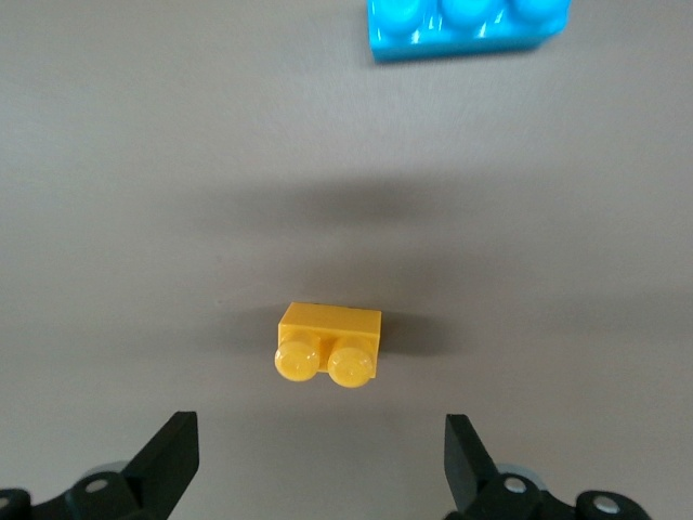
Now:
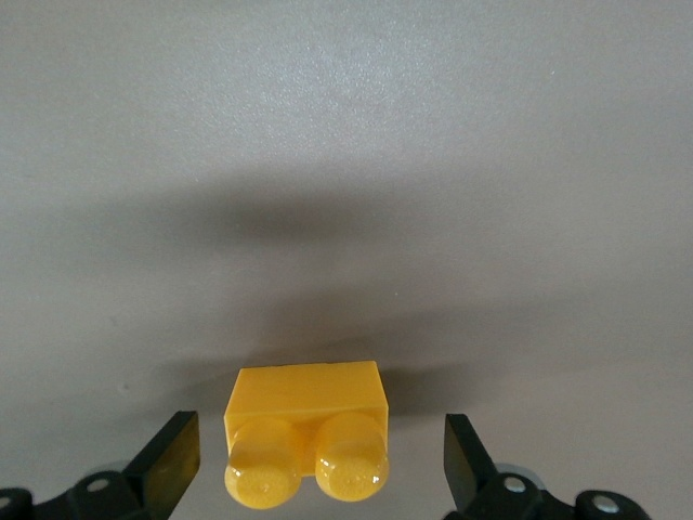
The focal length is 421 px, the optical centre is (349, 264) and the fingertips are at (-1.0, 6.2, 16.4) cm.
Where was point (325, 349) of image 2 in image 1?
[349, 297]
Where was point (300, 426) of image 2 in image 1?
[323, 340]
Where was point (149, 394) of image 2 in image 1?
[233, 309]
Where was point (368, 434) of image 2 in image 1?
[364, 349]
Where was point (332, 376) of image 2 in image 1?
[350, 315]
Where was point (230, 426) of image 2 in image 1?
[281, 330]
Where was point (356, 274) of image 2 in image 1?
[379, 249]
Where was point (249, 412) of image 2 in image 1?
[293, 325]
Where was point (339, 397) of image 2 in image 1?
[351, 325]
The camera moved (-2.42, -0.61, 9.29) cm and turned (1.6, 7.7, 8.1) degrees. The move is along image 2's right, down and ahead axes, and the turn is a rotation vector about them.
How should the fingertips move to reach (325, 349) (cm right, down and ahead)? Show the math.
Same point in image 1: (349, 297)
Lens distortion: small
With the camera's turn undone = (349, 297) rotated by (-1.6, -7.7, -8.1) degrees = (298, 313)
Parallax in y = 313 - 349 = -36 px
Pixels from centre = 313 - 264 = 49 px
Depth = (focal length * move down - pixels from centre * move ahead) / parallax = (421 * (-0.61) - 49 * 9.29) / (-36) = (-256.81 - 455.21) / (-36) = -712.02 / (-36) = 19.8 cm
Right of the camera = (x - centre x) * depth / focal length = (325 - 349) * 19.8 / 421 = -1.1 cm
Down from the camera = (y - centre y) * depth / focal length = (349 - 264) * 19.8 / 421 = 4.0 cm
Offset = (right, down, depth) - fingertips = (-1.1, 4.0, 19.8) - (-1.0, 6.2, 16.4) = (-0.1, -2.2, 3.4) cm
Would the fingertips close on that exact spot? no
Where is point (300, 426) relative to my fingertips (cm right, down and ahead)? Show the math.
Same point in image 1: (323, 340)
Lens distortion: small
With the camera's turn undone = (323, 340) rotated by (-1.6, -7.7, -8.1) degrees = (277, 361)
Parallax in y = 361 - 426 = -65 px
Pixels from centre = 361 - 264 = 97 px
Depth = (focal length * move down - pixels from centre * move ahead) / parallax = (421 * (-0.61) - 97 * 9.29) / (-65) = (-256.81 - 901.13) / (-65) = -1157.94 / (-65) = 17.8 cm
Right of the camera = (x - centre x) * depth / focal length = (300 - 349) * 17.8 / 421 = -2.1 cm
Down from the camera = (y - centre y) * depth / focal length = (426 - 264) * 17.8 / 421 = 6.8 cm
Offset = (right, down, depth) - fingertips = (-2.1, 6.8, 17.8) - (-1.0, 6.2, 16.4) = (-1.1, 0.6, 1.4) cm
Would the fingertips close on that exact spot? maybe
